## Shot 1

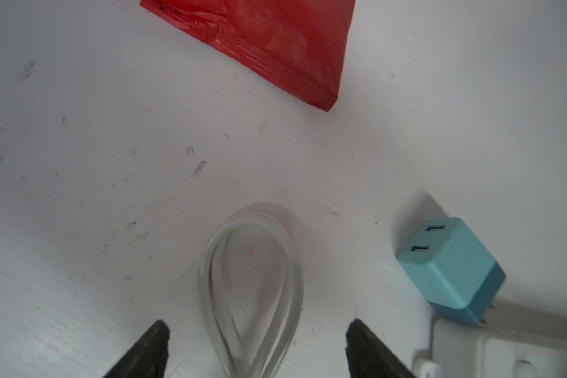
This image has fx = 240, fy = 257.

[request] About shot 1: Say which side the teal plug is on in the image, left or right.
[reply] right
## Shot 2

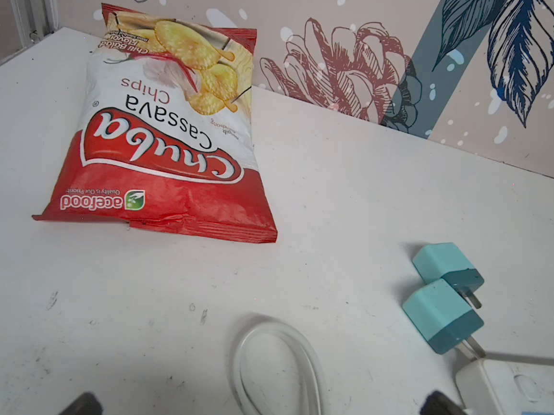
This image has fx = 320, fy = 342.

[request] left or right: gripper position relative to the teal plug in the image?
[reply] left
